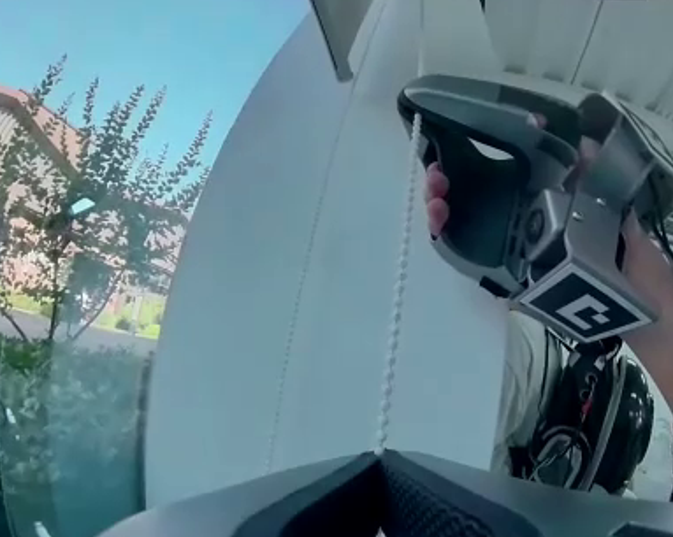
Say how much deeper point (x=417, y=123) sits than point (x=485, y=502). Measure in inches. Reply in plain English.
4.4 inches farther.
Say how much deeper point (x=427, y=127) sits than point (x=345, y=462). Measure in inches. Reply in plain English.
3.2 inches farther.
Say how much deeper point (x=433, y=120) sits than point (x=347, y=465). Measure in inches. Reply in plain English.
3.0 inches farther.
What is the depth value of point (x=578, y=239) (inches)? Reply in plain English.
Close to 3.7 inches.
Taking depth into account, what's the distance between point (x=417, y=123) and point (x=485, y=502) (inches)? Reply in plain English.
About 7.5 inches, straight-line.
